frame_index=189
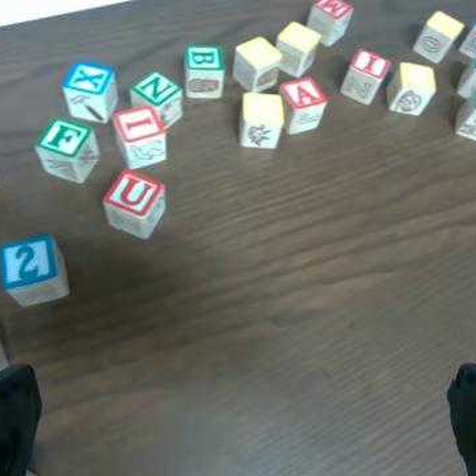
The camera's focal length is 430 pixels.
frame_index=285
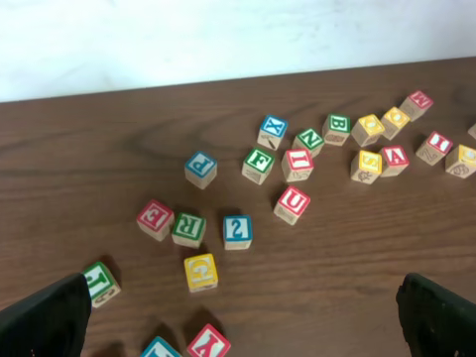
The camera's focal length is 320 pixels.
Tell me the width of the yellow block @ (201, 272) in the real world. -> Around 1.2in.
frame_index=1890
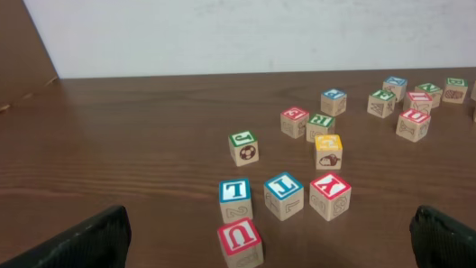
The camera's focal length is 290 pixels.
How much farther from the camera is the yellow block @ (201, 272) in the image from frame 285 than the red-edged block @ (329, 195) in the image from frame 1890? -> 2.0in.
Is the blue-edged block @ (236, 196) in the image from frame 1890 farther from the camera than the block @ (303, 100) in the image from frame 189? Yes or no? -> No.
